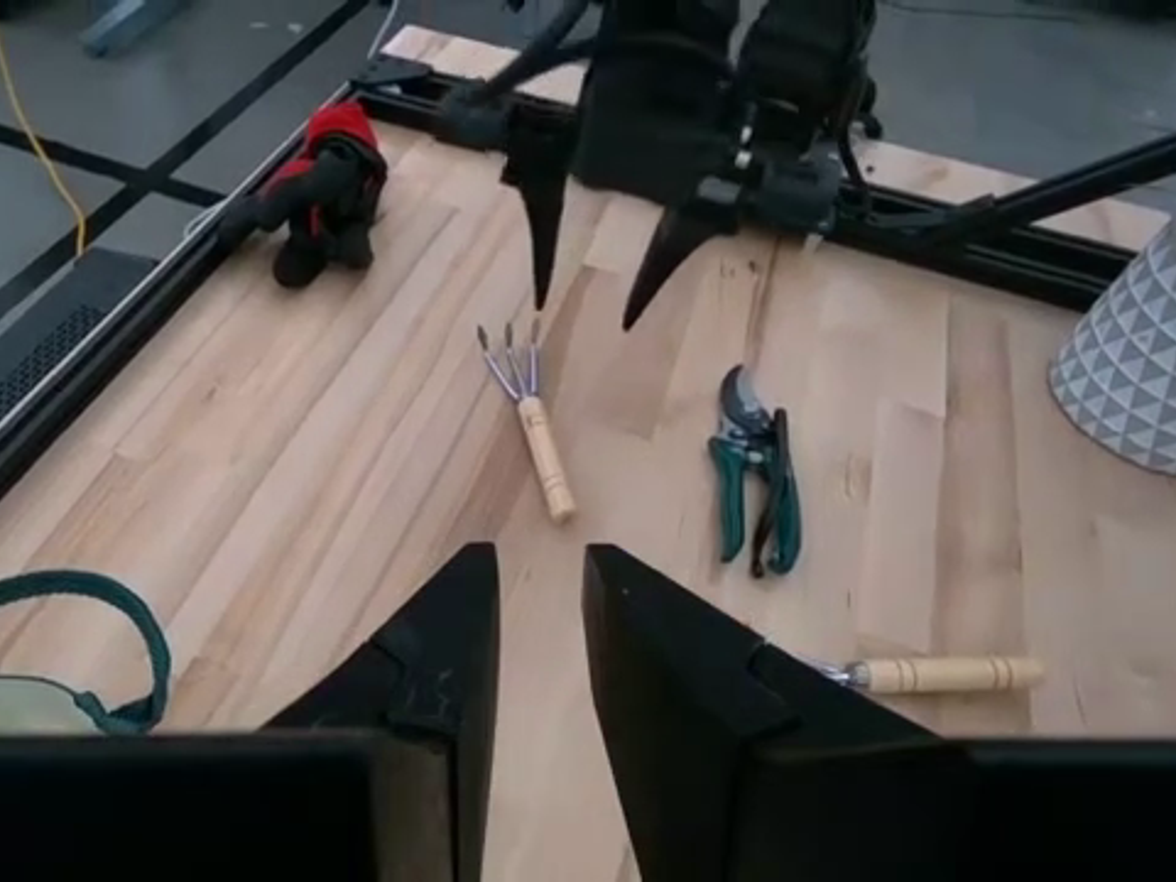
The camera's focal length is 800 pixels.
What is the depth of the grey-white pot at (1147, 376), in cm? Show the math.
Actual span ≈ 14.3 cm
Opposite edges: (1149, 246), (1149, 466)
Apparent span = 466 - 246 = 220 px
Depth = focal length × actual span / apparent span = 800 × 14.3 / 220 = 52.0 cm
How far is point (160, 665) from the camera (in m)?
0.287
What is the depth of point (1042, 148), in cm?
241.2
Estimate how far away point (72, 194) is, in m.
2.013
